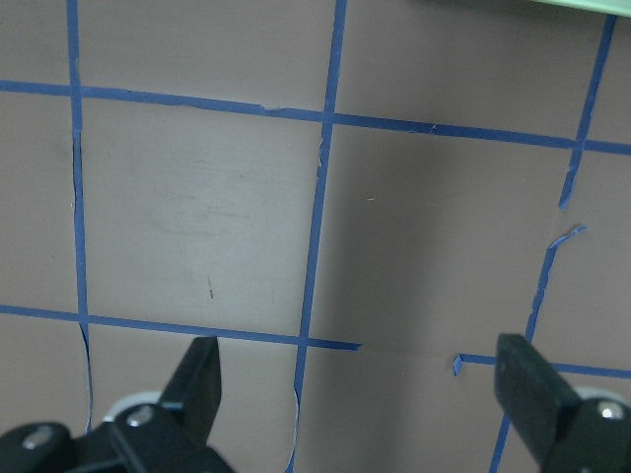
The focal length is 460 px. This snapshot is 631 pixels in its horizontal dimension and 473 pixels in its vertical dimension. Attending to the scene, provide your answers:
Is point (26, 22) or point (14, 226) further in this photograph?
point (14, 226)

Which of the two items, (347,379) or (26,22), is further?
(347,379)

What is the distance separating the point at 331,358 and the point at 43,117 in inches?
14.73

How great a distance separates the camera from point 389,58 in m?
0.41

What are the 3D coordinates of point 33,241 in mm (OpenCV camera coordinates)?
(-298, 7, 471)

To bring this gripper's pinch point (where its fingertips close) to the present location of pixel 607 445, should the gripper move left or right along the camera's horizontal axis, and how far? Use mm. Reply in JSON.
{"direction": "right", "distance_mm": 42}

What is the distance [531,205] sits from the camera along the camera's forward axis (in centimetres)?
44.9

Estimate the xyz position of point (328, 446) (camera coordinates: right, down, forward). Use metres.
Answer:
(0.006, 0.247, 0.536)

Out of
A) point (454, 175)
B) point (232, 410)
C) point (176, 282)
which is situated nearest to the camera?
point (454, 175)

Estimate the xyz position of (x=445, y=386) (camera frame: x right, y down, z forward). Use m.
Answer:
(0.134, 0.168, 0.509)

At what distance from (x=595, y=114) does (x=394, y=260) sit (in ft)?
0.75

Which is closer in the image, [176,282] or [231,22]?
[231,22]

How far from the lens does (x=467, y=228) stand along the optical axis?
457 mm

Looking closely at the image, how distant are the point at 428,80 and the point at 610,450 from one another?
15.07 inches

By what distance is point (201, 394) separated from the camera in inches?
4.85

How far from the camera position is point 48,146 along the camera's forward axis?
444 mm

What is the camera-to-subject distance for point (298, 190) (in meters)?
0.45

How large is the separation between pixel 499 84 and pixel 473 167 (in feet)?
0.25

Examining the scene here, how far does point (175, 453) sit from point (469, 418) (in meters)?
0.51

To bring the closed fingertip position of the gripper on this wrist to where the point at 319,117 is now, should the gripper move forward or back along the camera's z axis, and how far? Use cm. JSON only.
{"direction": "forward", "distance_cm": 27.1}

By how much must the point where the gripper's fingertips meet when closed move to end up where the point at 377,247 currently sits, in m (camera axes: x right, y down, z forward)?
(0.043, -0.025, 0.306)

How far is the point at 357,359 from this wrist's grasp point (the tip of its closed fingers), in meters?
0.36

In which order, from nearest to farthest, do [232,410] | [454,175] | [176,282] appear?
1. [454,175]
2. [176,282]
3. [232,410]

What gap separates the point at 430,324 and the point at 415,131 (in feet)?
0.66

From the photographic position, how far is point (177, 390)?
11.2 centimetres

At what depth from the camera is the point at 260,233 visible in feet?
1.52

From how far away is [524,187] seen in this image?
44.5 cm
